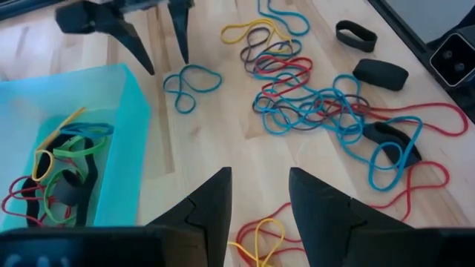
Measured sideways from the fingers, the position of the shallow translucent green plastic bin at (41, 99) is 27.1cm to the left.
To be level with the shallow translucent green plastic bin at (41, 99), the gripper must still advance 21.2cm.
